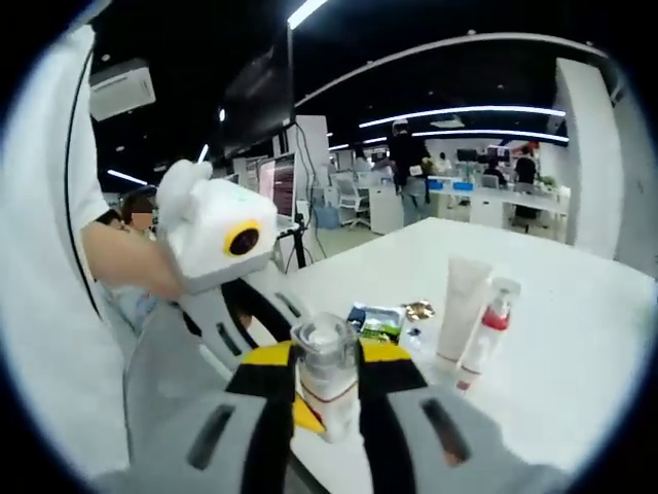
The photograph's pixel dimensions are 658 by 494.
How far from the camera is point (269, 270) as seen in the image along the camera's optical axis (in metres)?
0.17

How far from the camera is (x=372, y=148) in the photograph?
4593 millimetres

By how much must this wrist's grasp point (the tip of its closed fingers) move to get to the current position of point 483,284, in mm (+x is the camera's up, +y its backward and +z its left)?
(11, -70, -169)

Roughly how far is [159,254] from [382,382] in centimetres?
17.5

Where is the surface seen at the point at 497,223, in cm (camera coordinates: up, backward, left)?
(22.6, -171.5, -175.6)

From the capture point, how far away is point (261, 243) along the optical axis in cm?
13.9

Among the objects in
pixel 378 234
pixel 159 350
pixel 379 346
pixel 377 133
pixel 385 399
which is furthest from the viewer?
pixel 377 133

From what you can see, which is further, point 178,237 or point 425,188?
point 425,188

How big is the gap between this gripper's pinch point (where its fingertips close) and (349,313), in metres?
0.33

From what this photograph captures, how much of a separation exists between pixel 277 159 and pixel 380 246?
0.51 m

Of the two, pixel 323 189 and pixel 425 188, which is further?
pixel 323 189

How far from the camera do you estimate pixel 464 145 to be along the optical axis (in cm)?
407.3

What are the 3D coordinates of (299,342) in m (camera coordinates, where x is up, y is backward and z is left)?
(-0.051, -0.105, 0.014)

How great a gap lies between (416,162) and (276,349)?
99.88 inches

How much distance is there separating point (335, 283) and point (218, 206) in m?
0.49

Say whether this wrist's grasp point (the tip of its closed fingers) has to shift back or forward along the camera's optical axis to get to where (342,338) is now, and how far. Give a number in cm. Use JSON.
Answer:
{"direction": "back", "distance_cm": 2.2}

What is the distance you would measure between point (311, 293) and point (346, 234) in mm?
2843

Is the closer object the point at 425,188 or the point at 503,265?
the point at 503,265

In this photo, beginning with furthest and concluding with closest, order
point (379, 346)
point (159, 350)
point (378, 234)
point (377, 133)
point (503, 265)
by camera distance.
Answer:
1. point (377, 133)
2. point (378, 234)
3. point (503, 265)
4. point (159, 350)
5. point (379, 346)

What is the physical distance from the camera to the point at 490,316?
0.617ft

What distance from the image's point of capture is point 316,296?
52.8 cm

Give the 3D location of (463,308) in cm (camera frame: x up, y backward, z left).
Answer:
(-7.7, -22.1, -16.8)

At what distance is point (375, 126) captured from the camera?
436.1cm

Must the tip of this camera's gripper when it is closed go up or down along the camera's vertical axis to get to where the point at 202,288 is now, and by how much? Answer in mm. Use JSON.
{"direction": "up", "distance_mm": 27}

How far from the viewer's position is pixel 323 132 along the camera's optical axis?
446.2cm

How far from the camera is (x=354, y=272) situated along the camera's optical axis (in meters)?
0.63

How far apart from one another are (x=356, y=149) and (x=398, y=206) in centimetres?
266.6
